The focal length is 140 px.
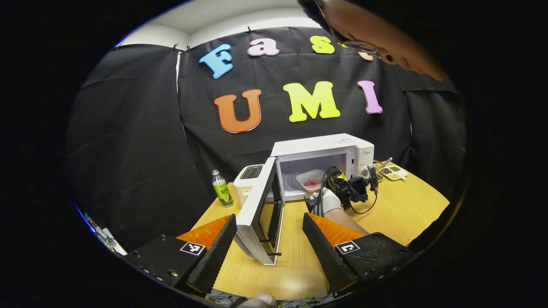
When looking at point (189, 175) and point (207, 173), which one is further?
point (207, 173)

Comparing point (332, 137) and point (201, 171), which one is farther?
point (201, 171)

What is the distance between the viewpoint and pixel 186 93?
707mm

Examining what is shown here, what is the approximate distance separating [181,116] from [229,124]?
363 millimetres

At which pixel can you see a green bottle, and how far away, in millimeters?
(221, 189), 544 millimeters

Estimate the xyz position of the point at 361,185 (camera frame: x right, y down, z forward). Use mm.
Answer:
(249, 93, 319)

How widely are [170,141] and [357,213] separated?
1029 mm

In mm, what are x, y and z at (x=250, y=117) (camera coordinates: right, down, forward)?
(-142, -268, 805)

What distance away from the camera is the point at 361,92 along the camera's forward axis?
711 mm

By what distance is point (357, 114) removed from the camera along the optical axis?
2.488 feet

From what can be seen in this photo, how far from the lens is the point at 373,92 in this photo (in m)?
0.692

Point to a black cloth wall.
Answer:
(129, 140)

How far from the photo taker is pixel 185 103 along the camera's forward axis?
2.375ft

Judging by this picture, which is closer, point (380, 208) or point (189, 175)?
point (380, 208)

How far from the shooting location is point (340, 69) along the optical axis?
2.284 ft

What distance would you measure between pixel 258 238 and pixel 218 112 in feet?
2.695

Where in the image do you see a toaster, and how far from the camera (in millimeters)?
(248,175), 547 millimeters

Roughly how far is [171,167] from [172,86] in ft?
2.043

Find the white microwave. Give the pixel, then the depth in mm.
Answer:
(325, 147), 483 mm

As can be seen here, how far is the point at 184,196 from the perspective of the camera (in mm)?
725

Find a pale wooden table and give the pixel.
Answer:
[299, 265]

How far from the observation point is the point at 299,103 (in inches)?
31.14
